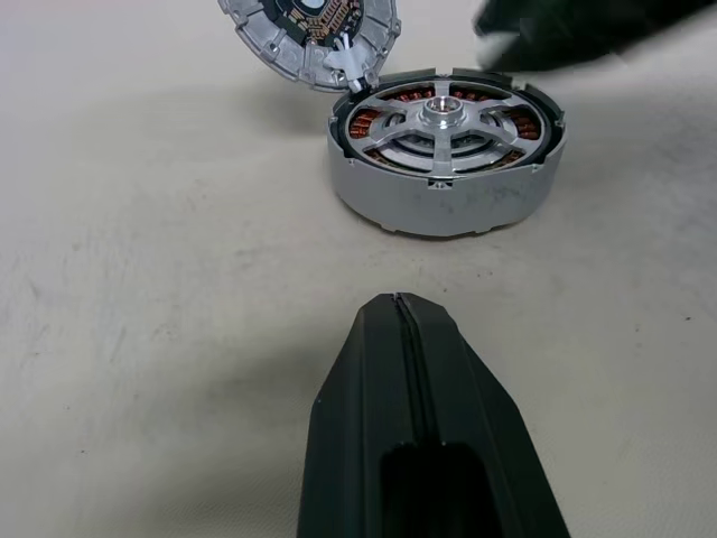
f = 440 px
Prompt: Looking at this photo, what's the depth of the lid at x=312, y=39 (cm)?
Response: I'd estimate 19.1 centimeters.

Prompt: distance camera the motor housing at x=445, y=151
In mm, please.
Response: Close to 162 millimeters.

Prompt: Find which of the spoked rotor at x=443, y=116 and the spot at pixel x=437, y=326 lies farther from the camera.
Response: I'd go with the spoked rotor at x=443, y=116.

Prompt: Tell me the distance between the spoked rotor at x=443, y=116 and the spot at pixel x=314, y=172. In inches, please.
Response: My estimate is 2.5 inches.

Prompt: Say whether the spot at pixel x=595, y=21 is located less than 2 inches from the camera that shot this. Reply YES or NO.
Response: NO.

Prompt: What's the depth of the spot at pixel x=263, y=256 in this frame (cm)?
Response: Roughly 16.4 centimeters from the viewpoint.

